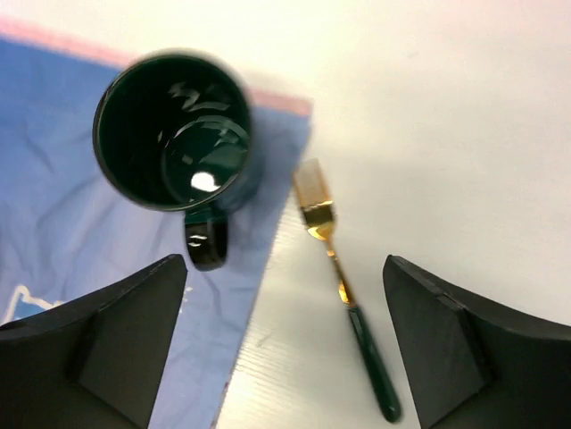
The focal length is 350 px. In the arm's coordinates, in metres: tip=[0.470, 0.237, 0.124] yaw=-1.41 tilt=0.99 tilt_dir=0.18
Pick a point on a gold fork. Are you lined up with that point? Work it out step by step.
Gold fork: pixel (314, 198)
Spot straight below the gripper: (291, 262)
Error right in the picture ≈ 0.019 m
Error up in the picture ≈ 0.047 m
Picture right, in the arm's axes = (cos(yaw), sin(yaw)) = (cos(-1.41), sin(-1.41)) = (0.160, -0.987)
Picture up, in the arm's axes = (-sin(yaw), cos(yaw)) = (0.987, 0.160)
Move = error right · picture right + error up · picture up = 0.019 · (0.160, -0.987) + 0.047 · (0.987, 0.160) = (0.049, -0.011) m
New position = tip + move = (0.470, 0.237) + (0.049, -0.011) = (0.519, 0.226) m
Distance to move = √(0.049² + (-0.011)²) = 0.050 m
Lined up (within 0.02 m)? 0.050 ≥ 0.02, so no
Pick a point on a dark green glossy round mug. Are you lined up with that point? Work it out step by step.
Dark green glossy round mug: pixel (175, 147)
Spot straight below the gripper: (291, 262)
Error right in the picture ≈ -0.085 m
Error up in the picture ≈ 0.085 m
Picture right, in the arm's axes = (cos(yaw), sin(yaw)) = (cos(-1.41), sin(-1.41)) = (0.160, -0.987)
Picture up, in the arm's axes = (-sin(yaw), cos(yaw)) = (0.987, 0.160)
Move = error right · picture right + error up · picture up = -0.085 · (0.160, -0.987) + 0.085 · (0.987, 0.160) = (0.070, 0.097) m
New position = tip + move = (0.470, 0.237) + (0.070, 0.097) = (0.540, 0.334) m
Distance to move = √(0.070² + 0.097²) = 0.120 m
Lined up (within 0.02 m)? 0.120 ≥ 0.02, so no
